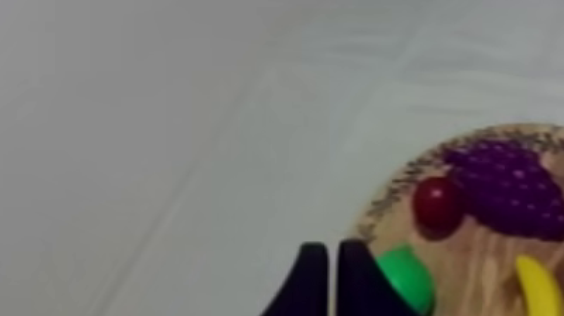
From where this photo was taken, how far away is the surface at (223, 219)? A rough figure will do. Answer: 0.69 metres
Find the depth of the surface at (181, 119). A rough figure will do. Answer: 0.75 metres
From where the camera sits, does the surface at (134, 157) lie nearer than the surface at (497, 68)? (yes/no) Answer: No
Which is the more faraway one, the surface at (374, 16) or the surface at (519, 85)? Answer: The surface at (374, 16)
